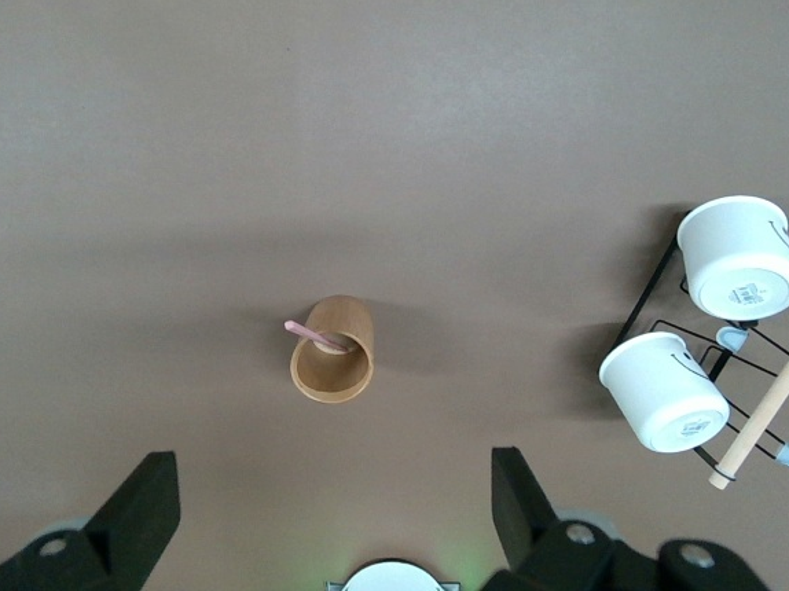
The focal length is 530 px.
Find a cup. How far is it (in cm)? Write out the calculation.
Pixel: (674, 408)
Opposite edges: (628, 339), (699, 444)
Apparent size = √((699 − 628)² + (444 − 339)²) = 127 px
Actual size ≈ 11.8 cm
Depth = focal length × actual size ÷ apparent size = 530 × 11.8 ÷ 127 = 49.2 cm
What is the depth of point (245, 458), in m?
0.695
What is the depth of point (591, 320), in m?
0.640
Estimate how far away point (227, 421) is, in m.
0.684
